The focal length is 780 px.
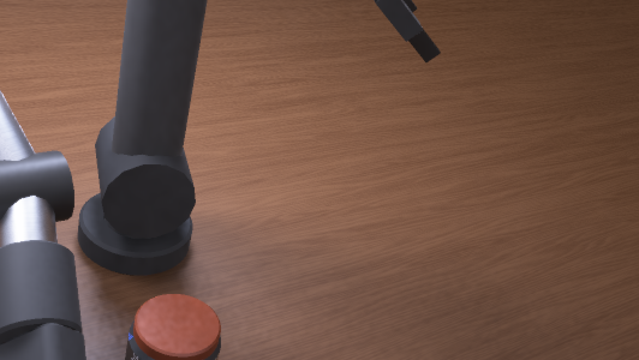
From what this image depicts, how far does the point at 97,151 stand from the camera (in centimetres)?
89.2

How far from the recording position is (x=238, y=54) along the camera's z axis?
1450 mm

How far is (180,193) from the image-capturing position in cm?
85.4

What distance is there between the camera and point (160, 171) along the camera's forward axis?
82.8 cm

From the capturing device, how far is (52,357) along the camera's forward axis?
0.572m

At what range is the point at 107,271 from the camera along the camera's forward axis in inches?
34.95

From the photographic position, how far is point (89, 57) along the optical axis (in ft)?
4.274

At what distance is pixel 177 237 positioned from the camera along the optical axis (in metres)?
0.915
